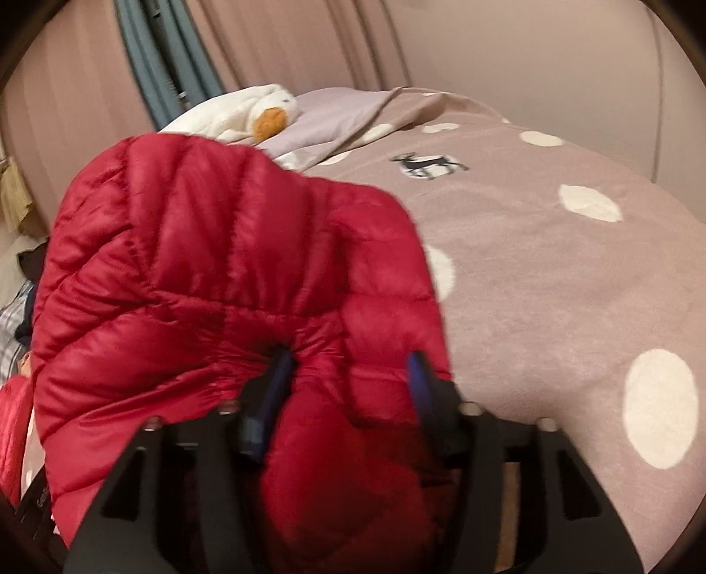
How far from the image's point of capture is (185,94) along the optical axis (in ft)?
2.691

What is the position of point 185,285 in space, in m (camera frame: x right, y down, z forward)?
(-0.067, -0.002, 0.094)

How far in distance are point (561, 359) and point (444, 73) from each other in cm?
120.4

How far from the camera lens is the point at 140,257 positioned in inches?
3.39

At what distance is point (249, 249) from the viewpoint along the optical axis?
106 millimetres

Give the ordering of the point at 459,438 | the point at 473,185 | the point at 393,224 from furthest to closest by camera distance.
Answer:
the point at 473,185 > the point at 393,224 > the point at 459,438

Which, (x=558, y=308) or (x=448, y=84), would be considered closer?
(x=558, y=308)

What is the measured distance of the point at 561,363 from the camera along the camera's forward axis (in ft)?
0.348

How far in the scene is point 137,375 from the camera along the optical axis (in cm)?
8.1

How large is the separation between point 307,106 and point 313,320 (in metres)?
0.846

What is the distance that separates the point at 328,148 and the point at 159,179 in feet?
1.210

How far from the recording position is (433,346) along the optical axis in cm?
12.7

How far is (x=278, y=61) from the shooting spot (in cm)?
85.2

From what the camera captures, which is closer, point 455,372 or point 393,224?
point 455,372

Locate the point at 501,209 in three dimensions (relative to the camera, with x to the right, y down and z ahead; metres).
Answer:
(0.125, -0.068, 0.200)

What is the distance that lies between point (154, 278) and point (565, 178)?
1.132ft

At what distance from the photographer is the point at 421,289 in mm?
145
